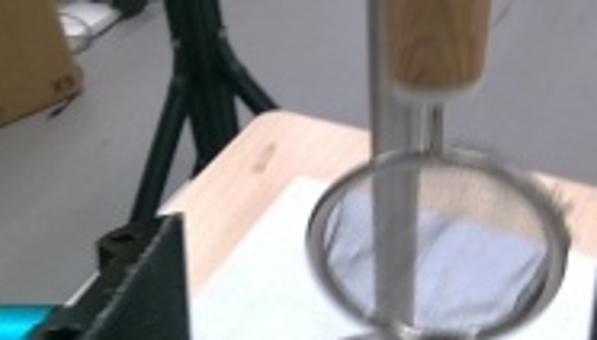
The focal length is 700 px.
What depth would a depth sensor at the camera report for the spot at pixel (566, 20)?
It's 2.11 meters away.

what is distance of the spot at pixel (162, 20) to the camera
Somewhere near 2.29 meters.

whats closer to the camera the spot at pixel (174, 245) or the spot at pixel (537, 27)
Pretty sure it's the spot at pixel (174, 245).

